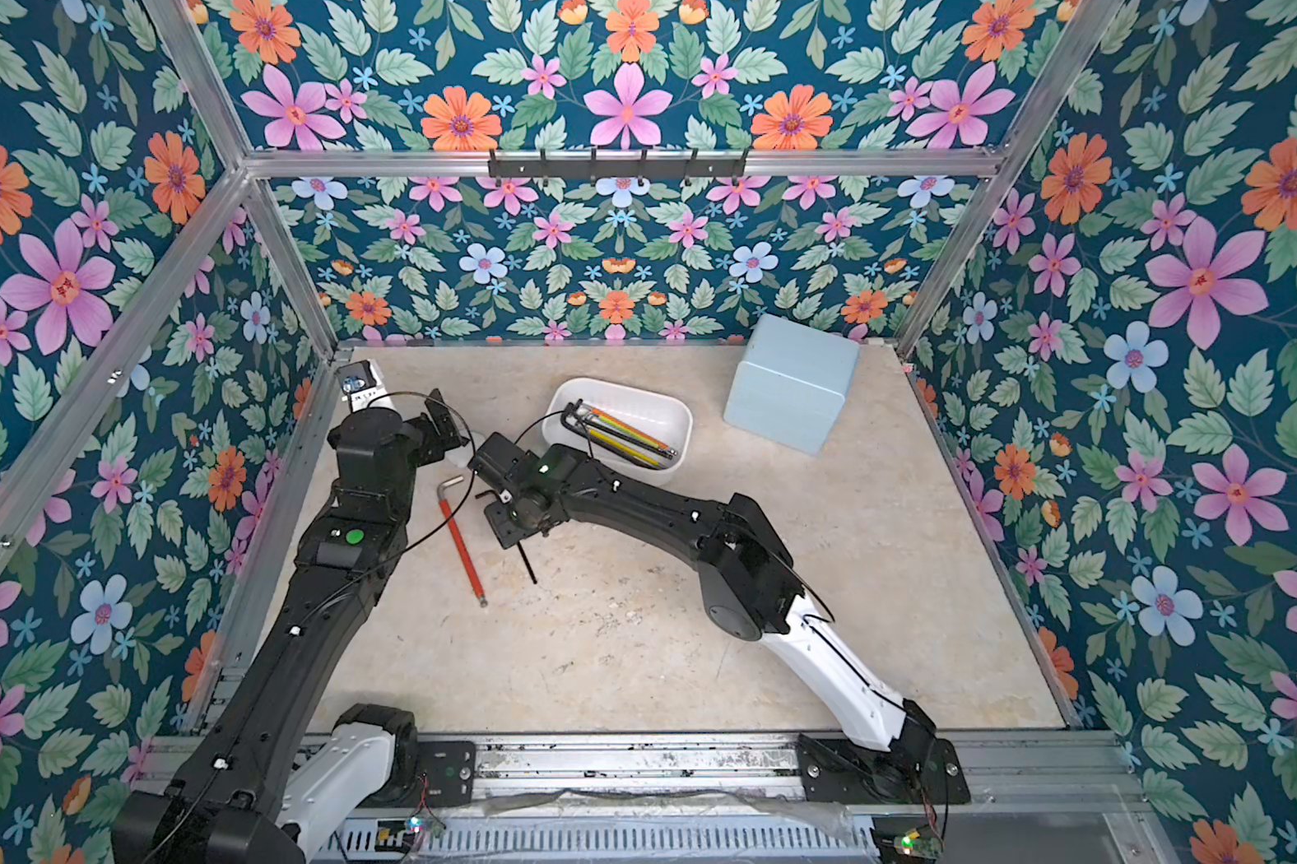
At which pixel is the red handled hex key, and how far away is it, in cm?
(443, 504), 99.4 cm
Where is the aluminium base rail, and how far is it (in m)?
(817, 782), 0.741 m
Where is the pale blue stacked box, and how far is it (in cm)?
(794, 384), 94.9 cm
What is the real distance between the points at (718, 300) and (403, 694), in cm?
86.9
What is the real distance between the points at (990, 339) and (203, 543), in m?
1.295
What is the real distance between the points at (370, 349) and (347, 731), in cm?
77.6
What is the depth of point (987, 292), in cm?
102.3
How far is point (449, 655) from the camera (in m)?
0.852
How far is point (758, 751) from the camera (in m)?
0.772
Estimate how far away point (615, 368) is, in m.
1.191
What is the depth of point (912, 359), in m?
1.245
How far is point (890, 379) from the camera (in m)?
1.185
